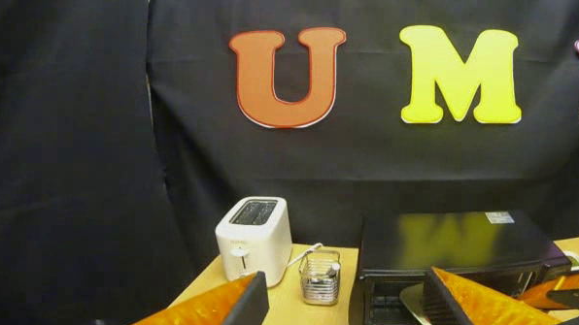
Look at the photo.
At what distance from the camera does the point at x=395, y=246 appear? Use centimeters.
~41.9 centimeters
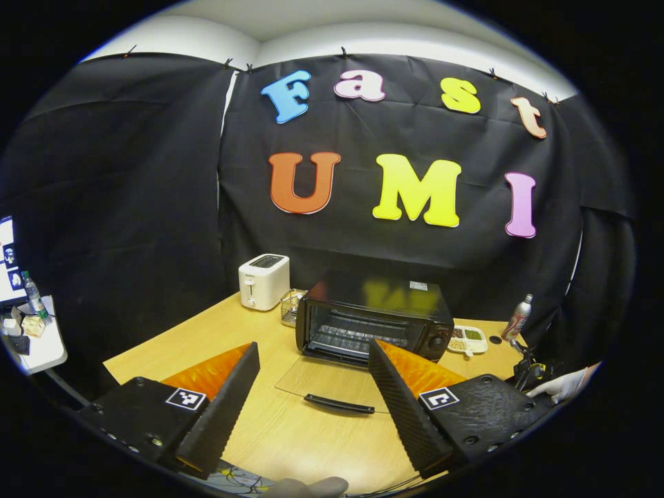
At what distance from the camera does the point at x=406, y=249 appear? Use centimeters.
~78.9 centimeters
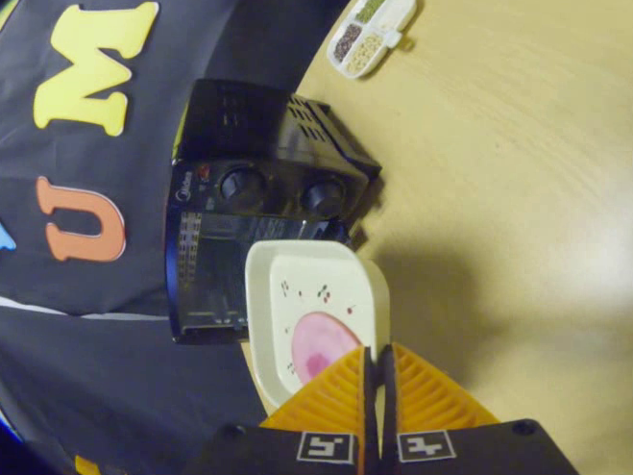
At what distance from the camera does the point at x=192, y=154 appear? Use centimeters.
~20.9 centimeters
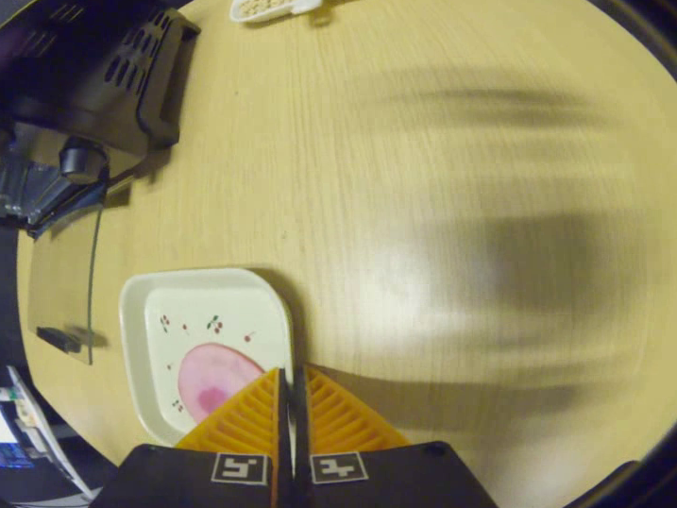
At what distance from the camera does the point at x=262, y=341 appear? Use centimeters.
~15.6 centimeters
